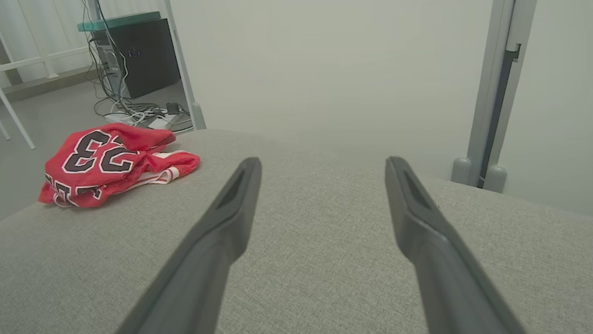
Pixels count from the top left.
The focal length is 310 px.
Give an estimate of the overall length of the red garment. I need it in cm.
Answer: 20.8 cm
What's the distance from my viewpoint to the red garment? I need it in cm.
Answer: 42.7 cm
